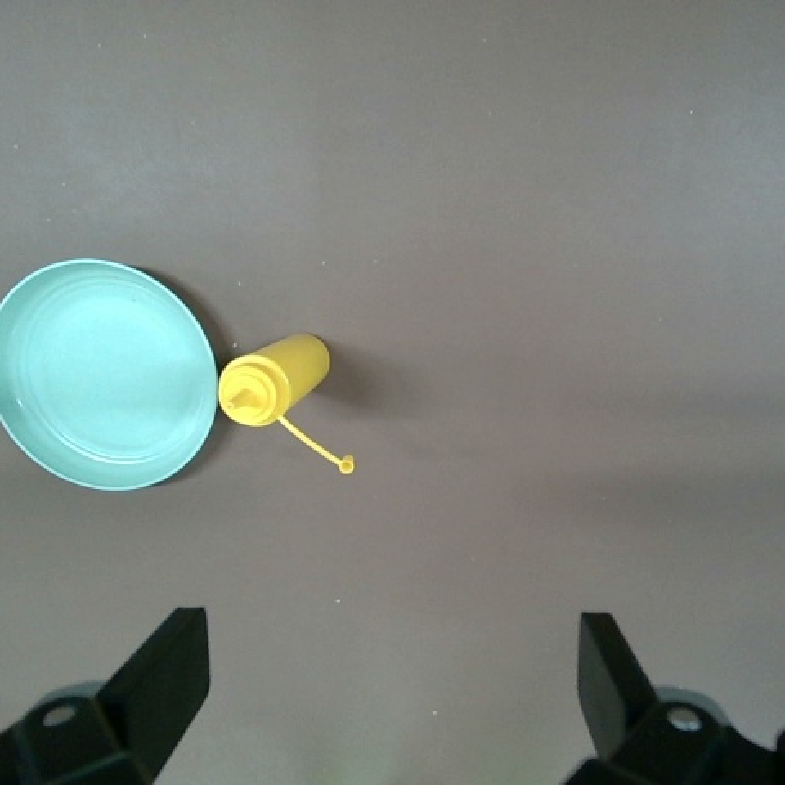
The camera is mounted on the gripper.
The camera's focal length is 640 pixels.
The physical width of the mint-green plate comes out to 8 in.
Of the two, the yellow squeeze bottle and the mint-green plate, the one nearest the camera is the yellow squeeze bottle.
